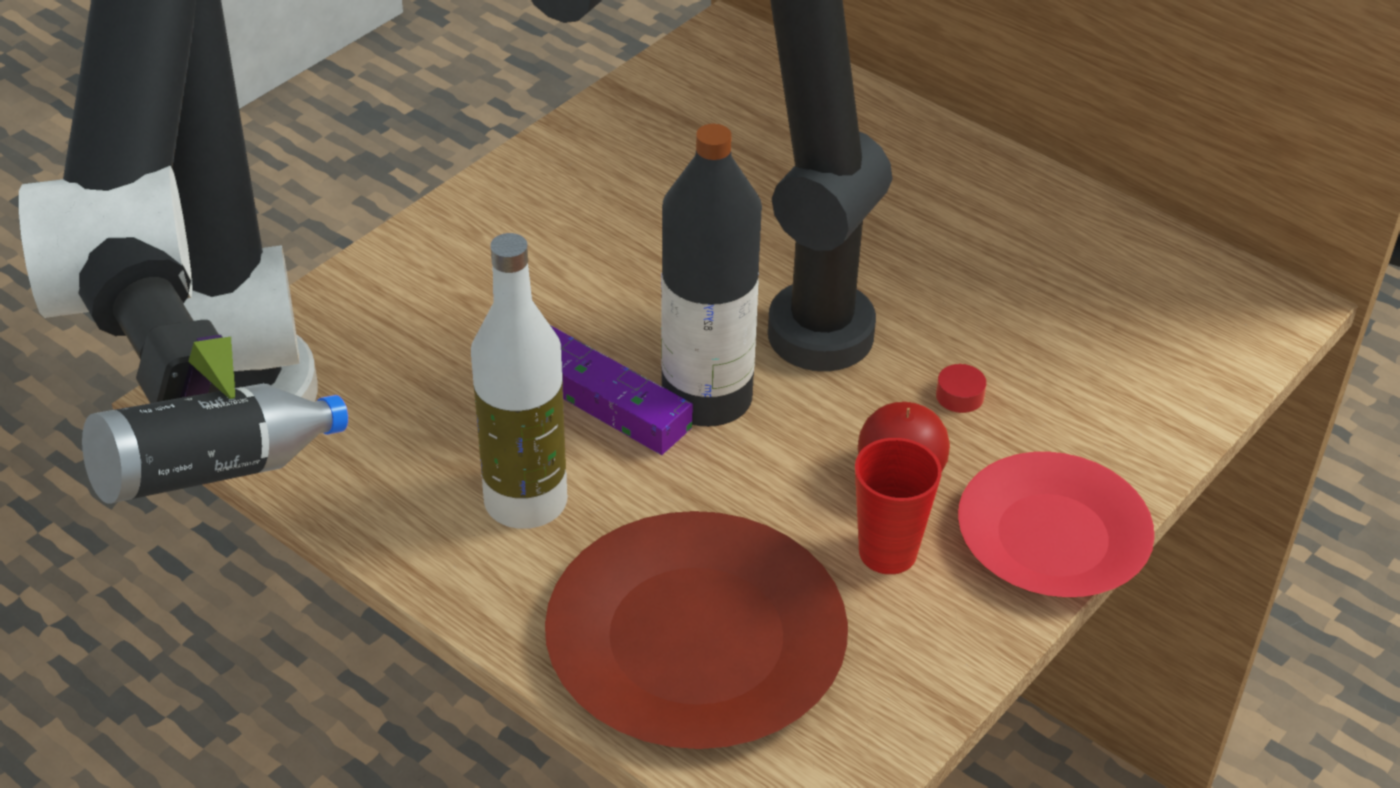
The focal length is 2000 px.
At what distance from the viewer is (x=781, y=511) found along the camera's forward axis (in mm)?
1820

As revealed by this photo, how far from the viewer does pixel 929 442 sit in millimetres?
1791

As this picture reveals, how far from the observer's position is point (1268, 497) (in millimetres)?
2262

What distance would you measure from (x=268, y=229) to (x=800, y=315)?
1.758m

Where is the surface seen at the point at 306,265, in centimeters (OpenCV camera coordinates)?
(-66.8, -21.8, 340.1)

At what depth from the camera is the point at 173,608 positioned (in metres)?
2.865

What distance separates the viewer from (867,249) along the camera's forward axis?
2084 millimetres

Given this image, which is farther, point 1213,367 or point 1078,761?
point 1078,761

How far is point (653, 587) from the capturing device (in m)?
1.749

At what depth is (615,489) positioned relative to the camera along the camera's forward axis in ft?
6.025

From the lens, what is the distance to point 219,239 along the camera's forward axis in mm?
1769

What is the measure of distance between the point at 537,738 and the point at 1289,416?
3.633ft

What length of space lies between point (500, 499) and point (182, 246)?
35.3 centimetres

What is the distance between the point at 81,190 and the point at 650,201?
0.684 metres

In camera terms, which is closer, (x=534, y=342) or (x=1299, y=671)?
(x=534, y=342)

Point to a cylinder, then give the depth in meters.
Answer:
(961,388), 1.908 meters

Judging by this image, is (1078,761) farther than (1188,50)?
Yes

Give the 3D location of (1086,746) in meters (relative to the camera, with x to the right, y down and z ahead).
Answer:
(0.525, 0.478, 2.719)

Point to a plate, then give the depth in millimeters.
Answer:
[1056, 524], 1809 millimeters
